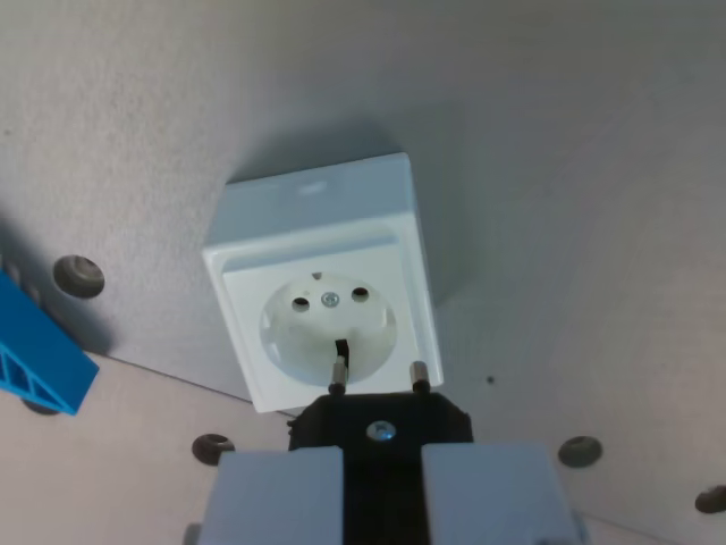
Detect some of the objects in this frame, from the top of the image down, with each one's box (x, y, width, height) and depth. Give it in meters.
1. white power socket: [203, 153, 239, 259]; 0.191 m
2. blue plastic part: [0, 272, 99, 142]; 0.234 m

